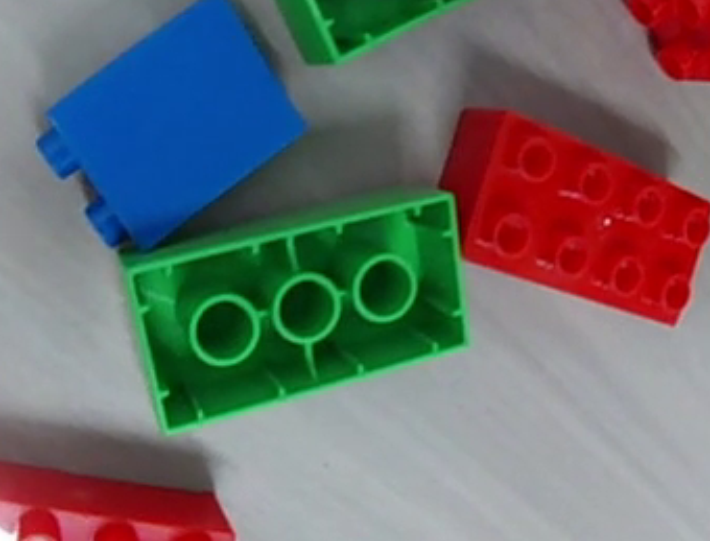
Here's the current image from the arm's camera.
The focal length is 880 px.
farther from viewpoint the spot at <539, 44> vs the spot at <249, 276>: spot at <539, 44>
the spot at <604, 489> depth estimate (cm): 23.0
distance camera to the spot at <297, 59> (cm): 17.8
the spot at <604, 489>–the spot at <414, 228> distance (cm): 10.4
